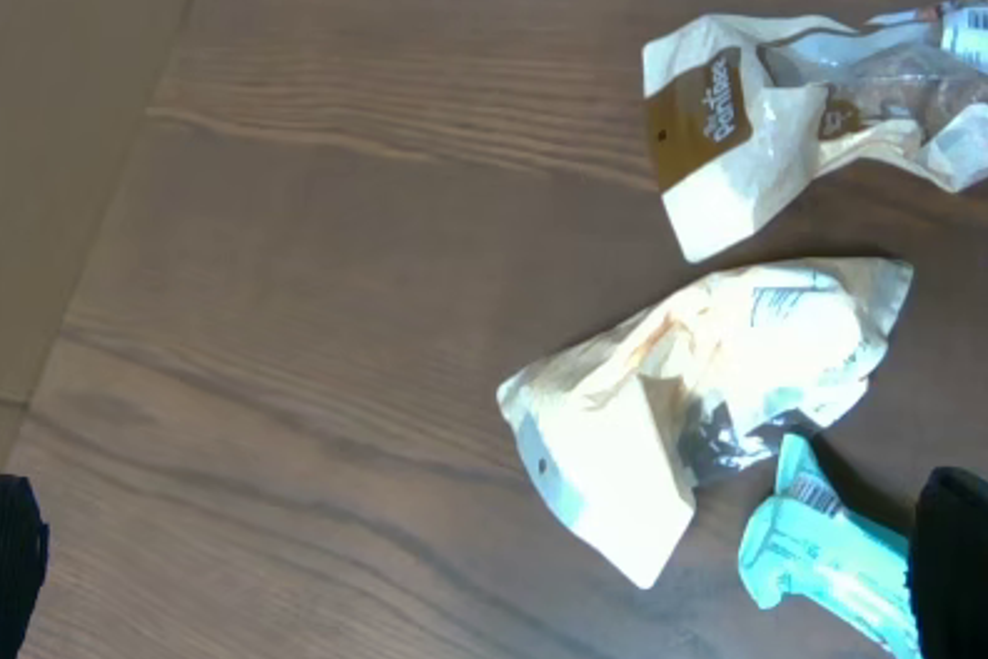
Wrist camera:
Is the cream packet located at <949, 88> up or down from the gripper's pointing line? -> down
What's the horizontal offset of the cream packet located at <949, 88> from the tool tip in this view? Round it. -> 25 cm right
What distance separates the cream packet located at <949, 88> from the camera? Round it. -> 38 cm
